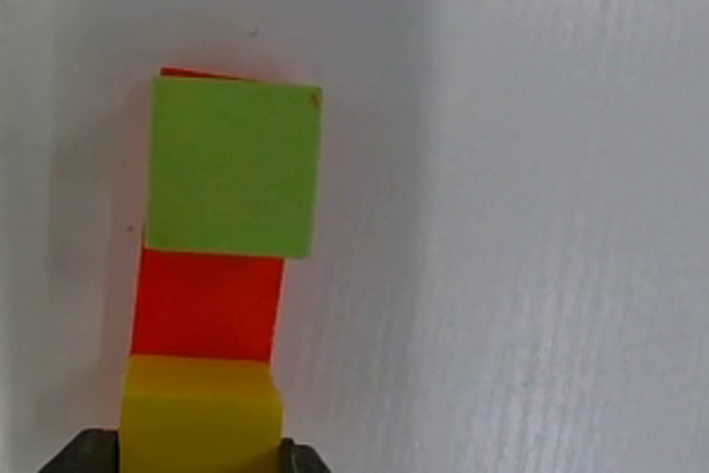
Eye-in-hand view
**Question:** Which has less clearance from the photo's top edge, the red block at (210, 304) or the green cube at (236, 144)?
**Answer:** the green cube

**Question:** To find the yellow block at (199, 434) in a copy of this photo flipped top-to-bottom, should you look on the right or left?
**Answer:** left

